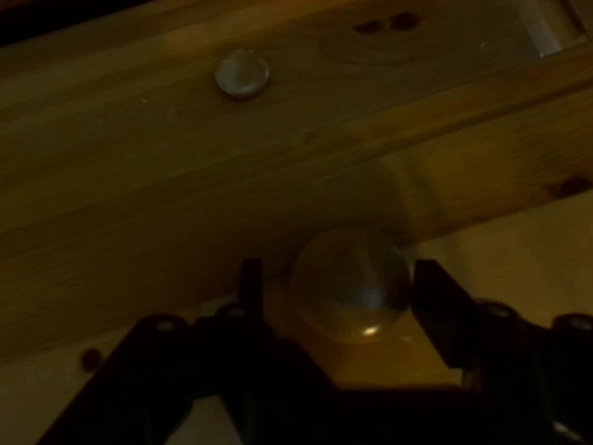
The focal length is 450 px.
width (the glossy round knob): 46mm.
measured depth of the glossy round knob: 177mm.
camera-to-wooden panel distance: 377mm.
